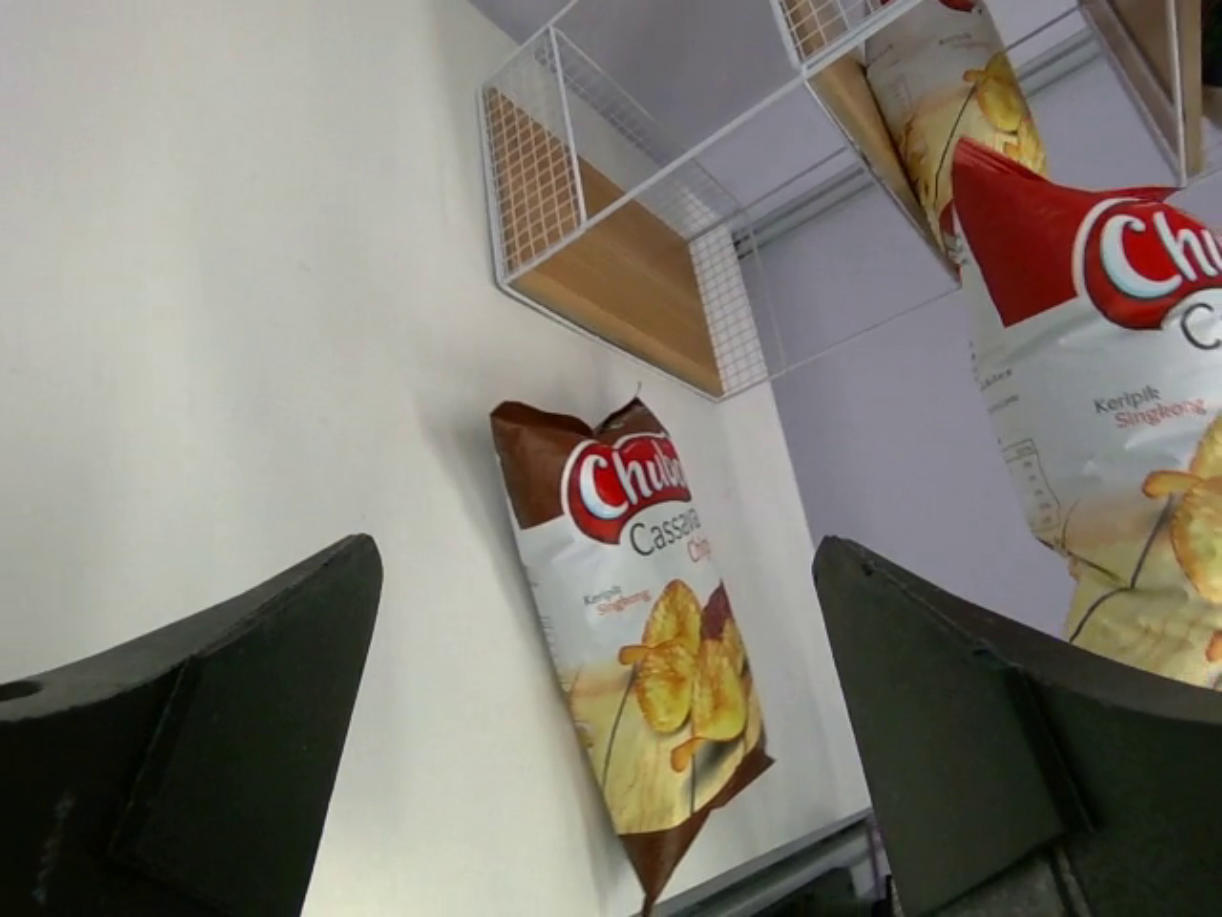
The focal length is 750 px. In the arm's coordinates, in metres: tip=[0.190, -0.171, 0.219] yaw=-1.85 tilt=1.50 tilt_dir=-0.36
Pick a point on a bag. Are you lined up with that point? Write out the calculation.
Bag: pixel (613, 545)
Where the gripper would land if it went straight down: (155, 731)
Offset right in the picture ≈ 0.169 m
Offset up in the picture ≈ 0.121 m
Picture right, in the arm's axes = (cos(yaw), sin(yaw)) = (cos(-1.85), sin(-1.85)) = (-0.276, -0.961)
Picture up, in the arm's axes = (-sin(yaw), cos(yaw)) = (0.961, -0.276)
Move = offset right * picture right + offset up * picture up = 0.169 * (-0.276, -0.961) + 0.121 * (0.961, -0.276) = (0.070, -0.196) m
New position = tip + move = (0.190, -0.171) + (0.070, -0.196) = (0.260, -0.367) m
Length of the move = sqrt(0.070^2 + (-0.196)^2) = 0.208 m
Lined up (within 0.02 m)? 0.208 >= 0.02, so no
